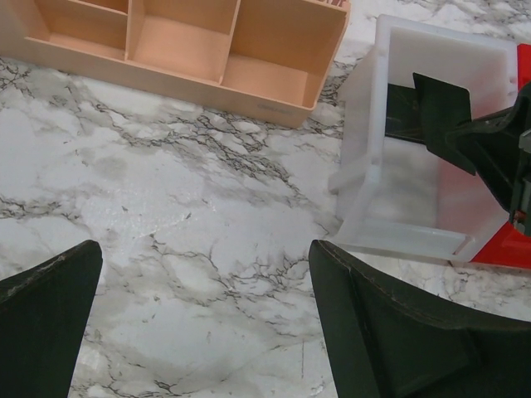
Is the white bin at 419,209 left or right of the gripper, and by how much? Report lengths in centimetres.
Right: 19.4 cm.
would 20 cm of forward travel leave the gripper short of the white bin at 419,209
True or false?
False.
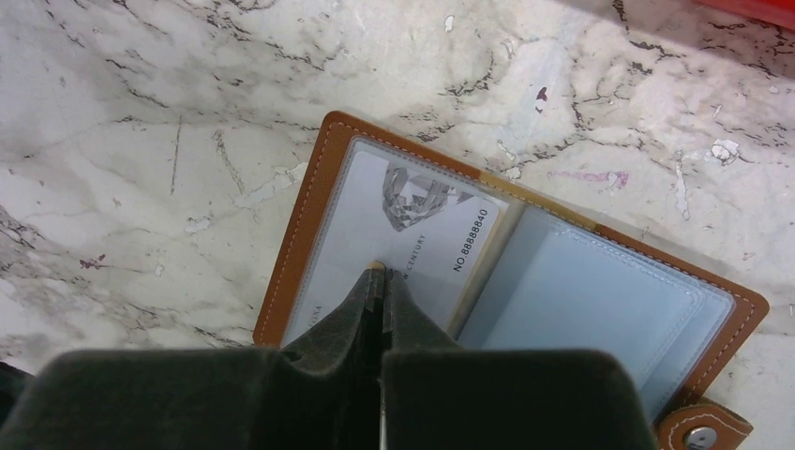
Is the silvery-white card at 412,217 left or right of the gripper, and by how much? Report lengths in centimetres.
Right: 1.0 cm.
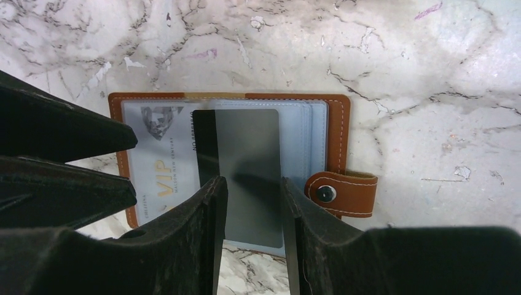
Is the brown card holder at 341,188 left or right of the gripper, and by how much? Report lengths in centimetres.
Right: 4.4 cm.
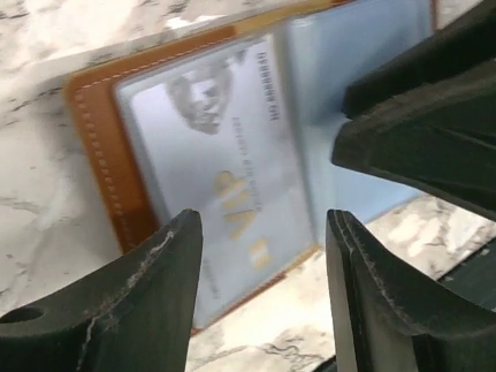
Is the silvery-white card at 208,116 left or right of the gripper, and by how much? Report lengths in centimetres.
Left: 1.9 cm.
